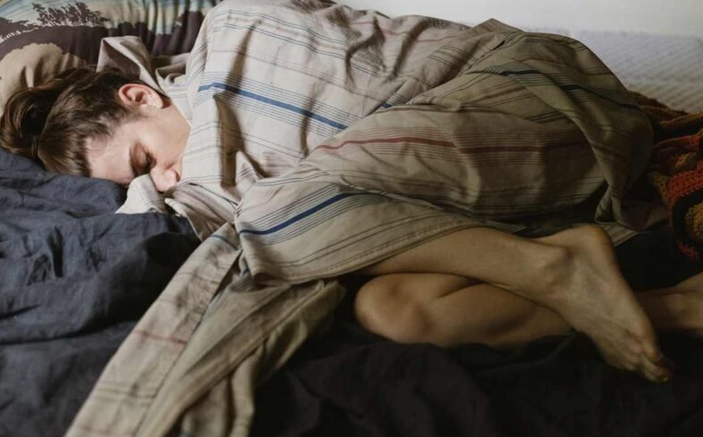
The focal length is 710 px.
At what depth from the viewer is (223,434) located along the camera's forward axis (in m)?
0.72

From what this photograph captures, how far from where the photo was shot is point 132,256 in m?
0.88

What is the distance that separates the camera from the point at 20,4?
136cm

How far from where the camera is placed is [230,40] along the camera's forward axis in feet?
3.82

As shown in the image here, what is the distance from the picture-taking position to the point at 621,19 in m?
1.71

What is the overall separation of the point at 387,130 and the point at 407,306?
0.83 ft

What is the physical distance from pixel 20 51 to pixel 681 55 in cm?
137

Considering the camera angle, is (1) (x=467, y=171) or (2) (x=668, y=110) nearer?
(1) (x=467, y=171)

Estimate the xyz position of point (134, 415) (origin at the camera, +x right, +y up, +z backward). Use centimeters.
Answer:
(-22, -20, -73)

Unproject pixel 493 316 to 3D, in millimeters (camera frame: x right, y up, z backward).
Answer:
(170, -116, -844)

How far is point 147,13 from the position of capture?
4.74 ft

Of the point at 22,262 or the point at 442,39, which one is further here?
the point at 442,39

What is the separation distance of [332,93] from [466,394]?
1.79 ft

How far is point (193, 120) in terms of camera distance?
1159mm

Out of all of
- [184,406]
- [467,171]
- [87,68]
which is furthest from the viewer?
[87,68]

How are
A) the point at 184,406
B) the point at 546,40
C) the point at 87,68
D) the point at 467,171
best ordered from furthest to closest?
the point at 87,68, the point at 546,40, the point at 467,171, the point at 184,406

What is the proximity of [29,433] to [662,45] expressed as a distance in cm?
148

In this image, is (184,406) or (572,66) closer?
(184,406)

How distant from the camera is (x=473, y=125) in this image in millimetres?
966

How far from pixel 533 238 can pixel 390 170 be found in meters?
0.21

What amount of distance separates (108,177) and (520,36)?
0.74 meters

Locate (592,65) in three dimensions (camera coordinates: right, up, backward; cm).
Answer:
(38, 24, -109)

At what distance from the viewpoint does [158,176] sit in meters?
1.21
